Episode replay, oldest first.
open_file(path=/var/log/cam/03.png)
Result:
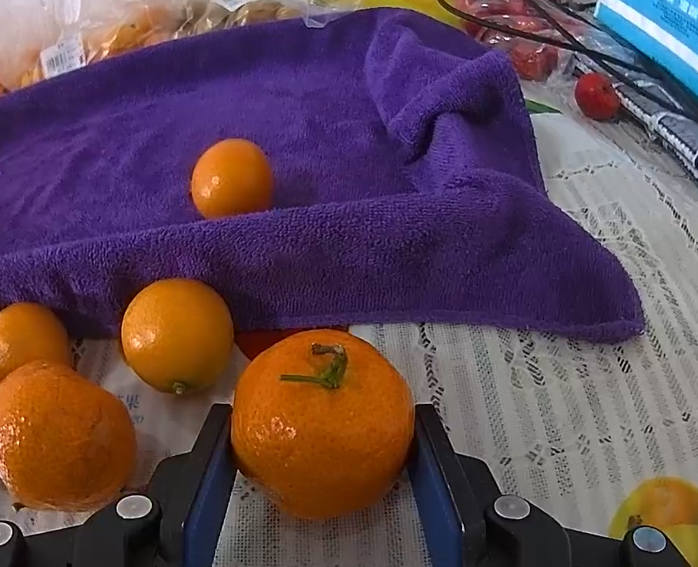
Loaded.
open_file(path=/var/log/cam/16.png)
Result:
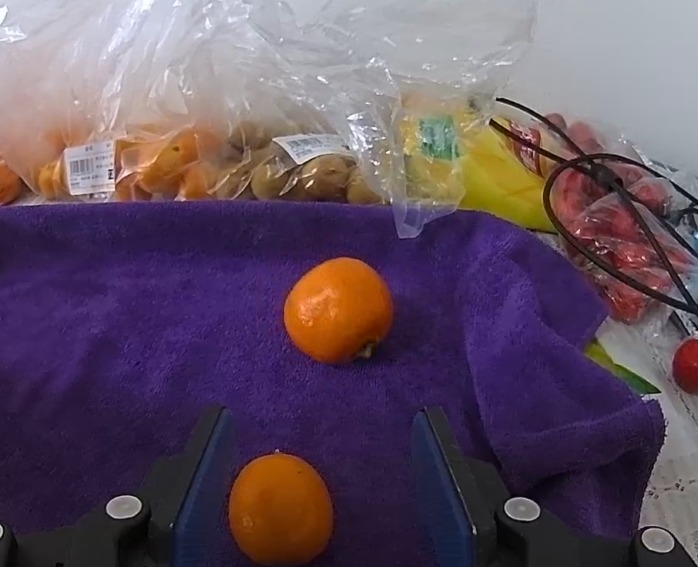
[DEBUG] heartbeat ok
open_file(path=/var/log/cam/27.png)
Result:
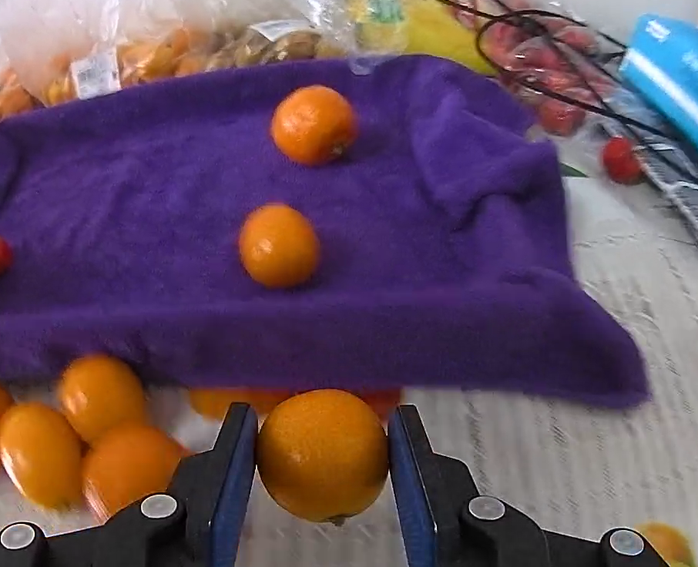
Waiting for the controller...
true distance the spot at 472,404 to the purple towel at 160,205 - 18.7 cm
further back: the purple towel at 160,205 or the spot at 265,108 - the spot at 265,108
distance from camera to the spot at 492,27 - 31.0 cm
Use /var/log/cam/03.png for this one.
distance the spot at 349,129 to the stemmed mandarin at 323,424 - 16.1 cm
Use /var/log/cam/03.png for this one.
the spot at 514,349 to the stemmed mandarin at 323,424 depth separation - 4.4 cm
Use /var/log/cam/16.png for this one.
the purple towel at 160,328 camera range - 21.2 cm
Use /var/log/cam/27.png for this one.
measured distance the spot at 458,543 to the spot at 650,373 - 14.3 cm
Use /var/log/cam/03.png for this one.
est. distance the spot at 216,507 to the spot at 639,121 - 26.8 cm
